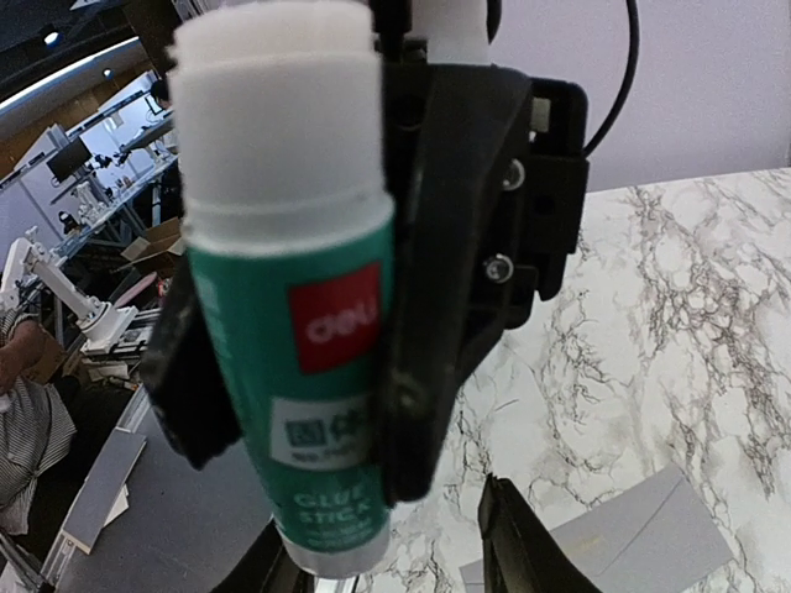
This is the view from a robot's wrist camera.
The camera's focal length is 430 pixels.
If x runs from the photo's left edge rightward, is the green-and-white glue stick near (297, 309)'s x minus the envelope near (637, 544)'s x negative?
A. yes B. no
A. yes

Which side of the image, left or right, is nearer to the envelope near (637, 544)?
A. left B. right
B. right

If the green-and-white glue stick near (297, 309) and the envelope near (637, 544) swapped places, would the green-and-white glue stick near (297, 309) look smaller to the camera afterward?
A. no B. yes
B. yes

Using the usual image convention with the origin at the top-left corner, which has a greater row index: the envelope near (637, 544) or the green-and-white glue stick near (297, 309)?
A. the envelope B. the green-and-white glue stick
A. the envelope

